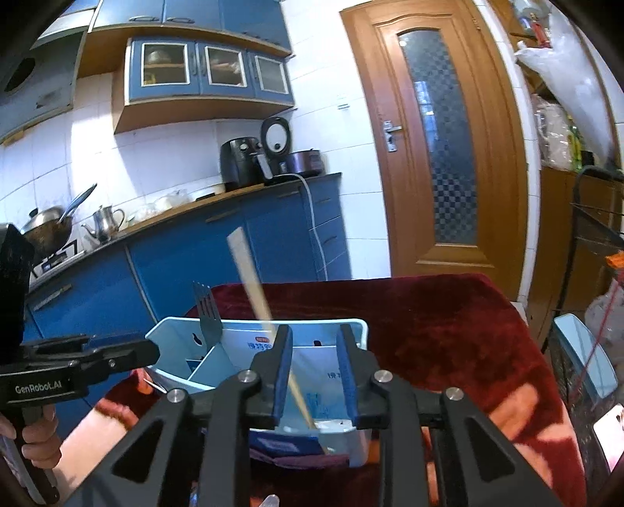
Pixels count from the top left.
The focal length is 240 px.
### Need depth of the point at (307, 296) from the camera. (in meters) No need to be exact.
0.42 meters.

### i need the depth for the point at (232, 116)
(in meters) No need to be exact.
The depth is 1.23 meters.

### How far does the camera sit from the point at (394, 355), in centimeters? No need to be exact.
Approximately 25 centimeters.

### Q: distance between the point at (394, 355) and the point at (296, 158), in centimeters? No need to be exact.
Roughly 126 centimeters in a straight line.

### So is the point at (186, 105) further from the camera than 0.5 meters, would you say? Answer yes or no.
yes

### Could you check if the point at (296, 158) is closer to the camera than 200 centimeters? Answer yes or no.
yes

